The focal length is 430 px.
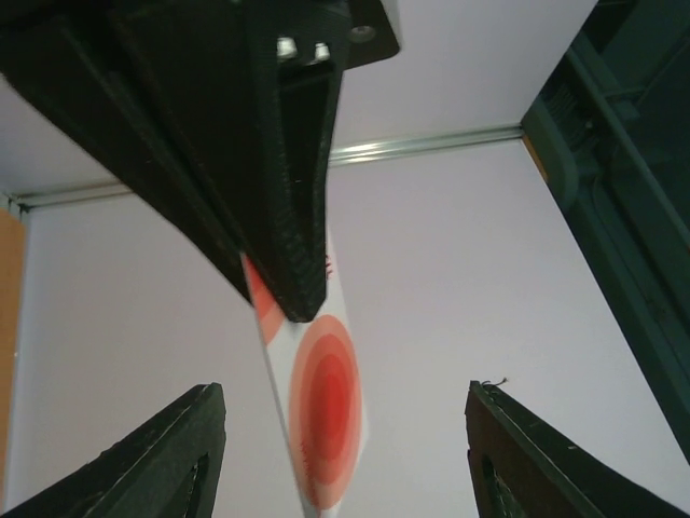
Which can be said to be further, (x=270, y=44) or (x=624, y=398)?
(x=624, y=398)

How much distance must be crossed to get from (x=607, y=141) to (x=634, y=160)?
0.789 ft

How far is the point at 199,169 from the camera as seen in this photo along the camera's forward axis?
0.266 feet

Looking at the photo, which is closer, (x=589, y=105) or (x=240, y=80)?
(x=240, y=80)

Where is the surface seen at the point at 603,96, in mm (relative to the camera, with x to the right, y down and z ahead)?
(1532, -933, 2459)

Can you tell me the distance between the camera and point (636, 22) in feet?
7.519

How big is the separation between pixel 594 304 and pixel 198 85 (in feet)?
2.650

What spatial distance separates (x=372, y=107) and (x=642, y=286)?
249.2 cm

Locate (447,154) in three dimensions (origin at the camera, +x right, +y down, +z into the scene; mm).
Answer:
(213, -203, 852)

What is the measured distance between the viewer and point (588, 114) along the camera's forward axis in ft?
8.492

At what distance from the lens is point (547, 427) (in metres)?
0.070

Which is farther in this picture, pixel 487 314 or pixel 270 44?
pixel 487 314

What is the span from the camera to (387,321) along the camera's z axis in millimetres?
689

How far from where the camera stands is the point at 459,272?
735mm

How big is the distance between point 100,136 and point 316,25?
0.168 feet

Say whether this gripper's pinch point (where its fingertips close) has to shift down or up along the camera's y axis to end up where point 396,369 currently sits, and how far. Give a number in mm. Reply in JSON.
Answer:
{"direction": "down", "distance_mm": 142}

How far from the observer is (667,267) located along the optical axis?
2.365 m

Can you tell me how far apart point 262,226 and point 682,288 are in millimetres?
2933

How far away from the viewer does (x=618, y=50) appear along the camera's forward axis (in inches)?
95.61

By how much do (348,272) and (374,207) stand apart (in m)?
0.141

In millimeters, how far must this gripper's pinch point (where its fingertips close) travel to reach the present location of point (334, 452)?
34

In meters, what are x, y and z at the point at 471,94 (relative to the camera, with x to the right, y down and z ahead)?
(0.238, -0.296, 0.774)

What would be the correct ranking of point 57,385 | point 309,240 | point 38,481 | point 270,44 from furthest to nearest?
point 57,385
point 38,481
point 309,240
point 270,44

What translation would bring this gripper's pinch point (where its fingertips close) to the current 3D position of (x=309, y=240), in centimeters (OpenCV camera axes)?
(-0.8, -3.8, 0.6)

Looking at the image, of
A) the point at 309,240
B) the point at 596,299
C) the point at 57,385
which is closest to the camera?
the point at 309,240

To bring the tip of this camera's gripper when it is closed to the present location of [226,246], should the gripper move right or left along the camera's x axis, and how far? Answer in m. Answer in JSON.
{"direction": "left", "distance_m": 0.026}

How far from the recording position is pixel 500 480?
0.081m
